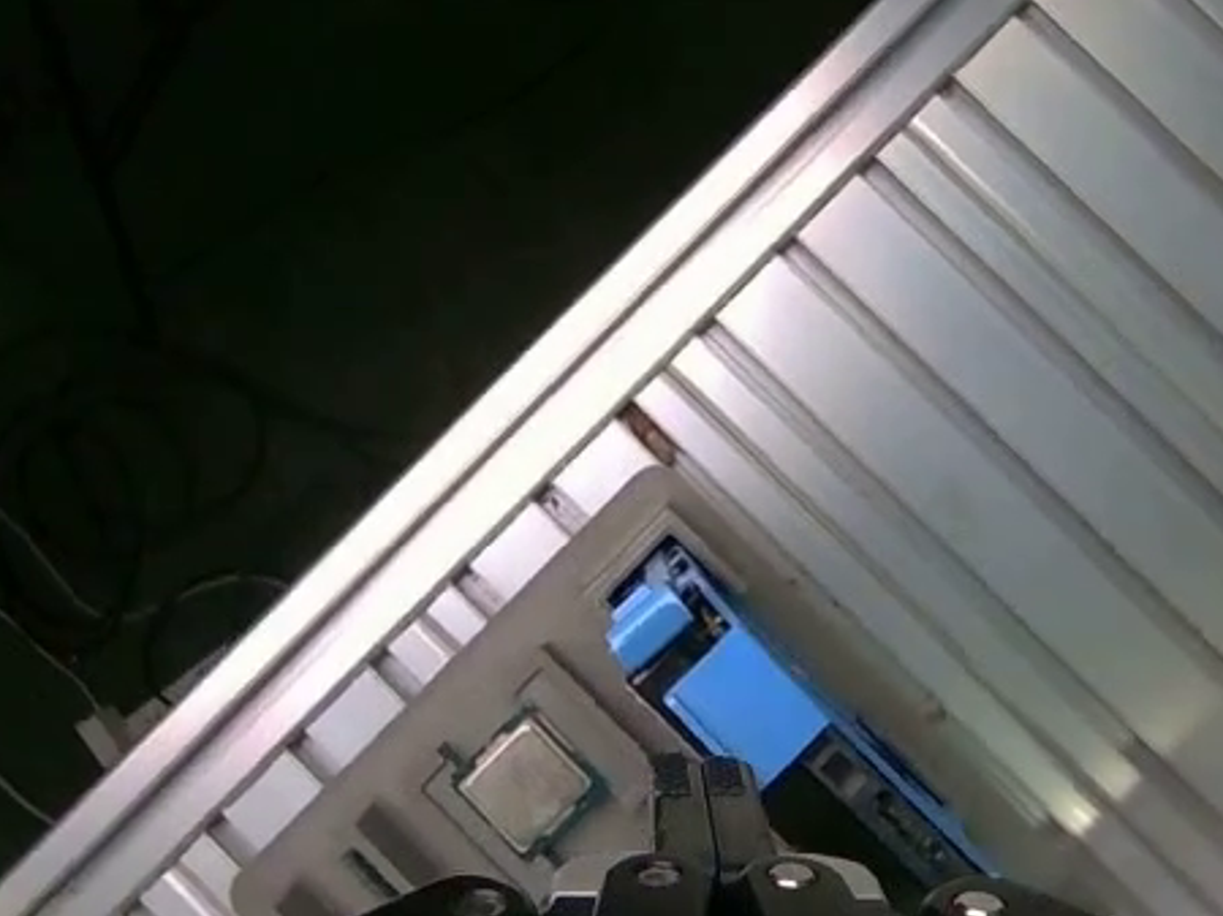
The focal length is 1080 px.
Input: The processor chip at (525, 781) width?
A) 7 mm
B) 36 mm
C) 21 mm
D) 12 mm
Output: B
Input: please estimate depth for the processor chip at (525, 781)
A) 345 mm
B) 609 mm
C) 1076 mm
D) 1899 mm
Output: A
